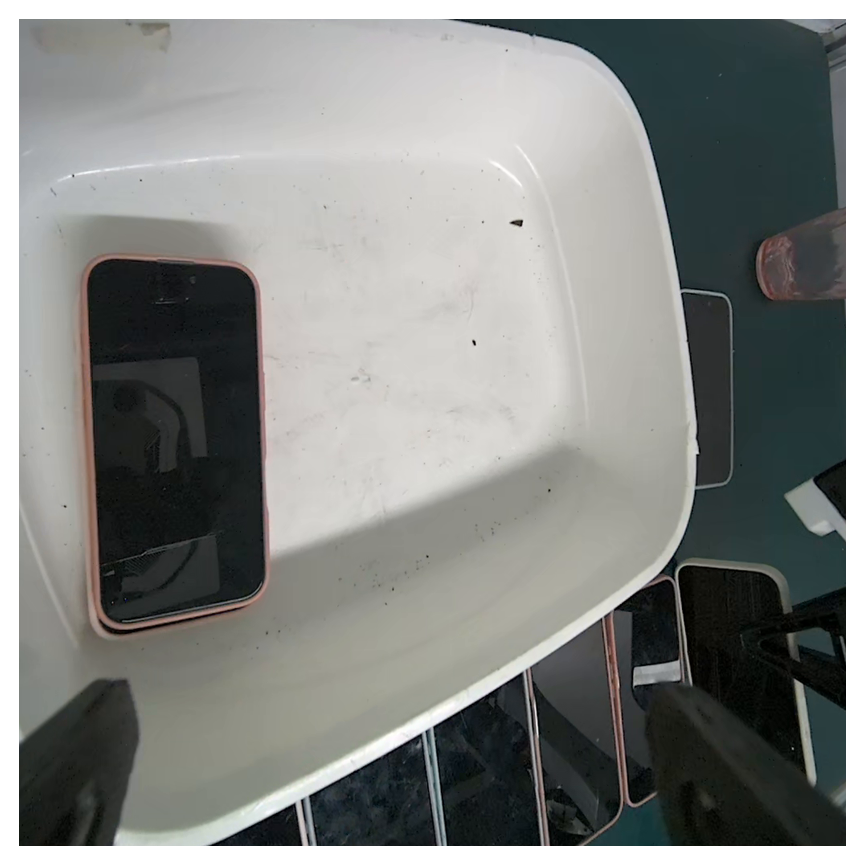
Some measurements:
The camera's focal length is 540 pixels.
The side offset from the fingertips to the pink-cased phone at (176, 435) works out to 0.093 meters to the left.
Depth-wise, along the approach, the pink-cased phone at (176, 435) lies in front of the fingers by 0.142 meters.
